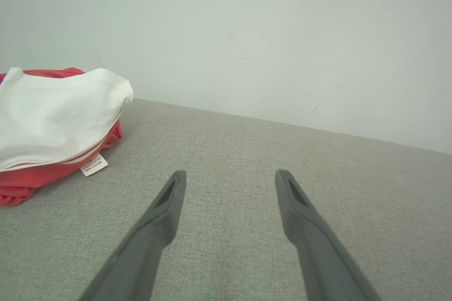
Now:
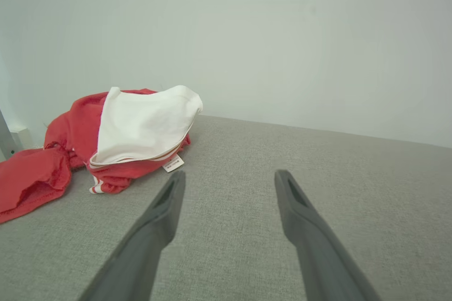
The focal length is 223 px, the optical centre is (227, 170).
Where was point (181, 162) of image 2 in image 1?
[104, 163]
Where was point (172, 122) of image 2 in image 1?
[89, 115]
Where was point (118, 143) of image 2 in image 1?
[10, 144]
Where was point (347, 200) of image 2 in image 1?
hidden
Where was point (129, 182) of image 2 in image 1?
[32, 191]
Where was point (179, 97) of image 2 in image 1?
[100, 84]
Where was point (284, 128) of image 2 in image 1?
[236, 120]
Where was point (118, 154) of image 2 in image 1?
[12, 158]
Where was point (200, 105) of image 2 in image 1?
[129, 93]
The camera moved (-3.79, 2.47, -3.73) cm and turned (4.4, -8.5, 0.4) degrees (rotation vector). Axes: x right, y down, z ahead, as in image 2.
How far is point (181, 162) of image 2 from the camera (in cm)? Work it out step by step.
Match in image 1: (104, 163)
Lens distortion: small
Corrected for the turn = (104, 163) rotated by (-4.4, 8.5, -0.4) degrees = (144, 181)
Disparity in x = 144 - 181 = -37 px
Pixels from centre = 144 - 227 = -83 px
Depth = (focal length * move right - pixels from centre * move ahead) / disparity = (223 * (-3.79) - (-83) * (-3.73)) / (-37) = (-845.17 - 309.59) / (-37) = -1154.76 / (-37) = 31.2 cm
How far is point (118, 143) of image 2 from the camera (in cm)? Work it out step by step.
Match in image 1: (10, 144)
Lens distortion: too large to triangulate
Depth by eye: about 25.6 cm
